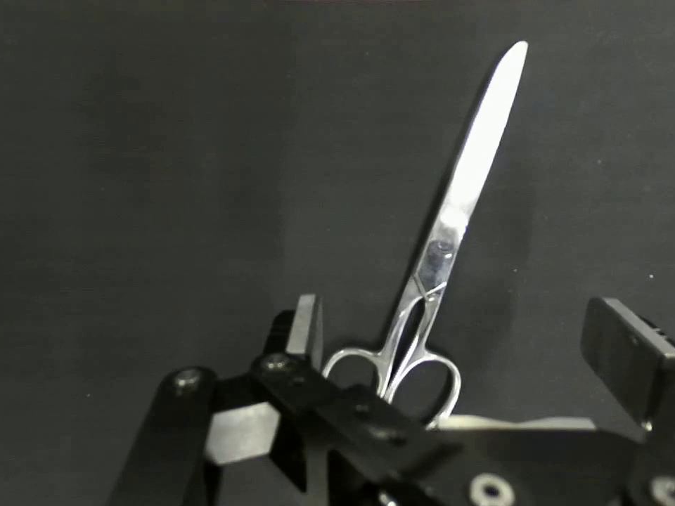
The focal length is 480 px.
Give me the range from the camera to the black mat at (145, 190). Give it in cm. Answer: 17.6 cm
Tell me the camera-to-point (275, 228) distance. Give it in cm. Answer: 17.8 cm
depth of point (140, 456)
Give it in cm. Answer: 8.4 cm
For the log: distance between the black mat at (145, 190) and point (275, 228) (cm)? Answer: 4.8 cm
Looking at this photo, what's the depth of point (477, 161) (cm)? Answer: 17.3 cm
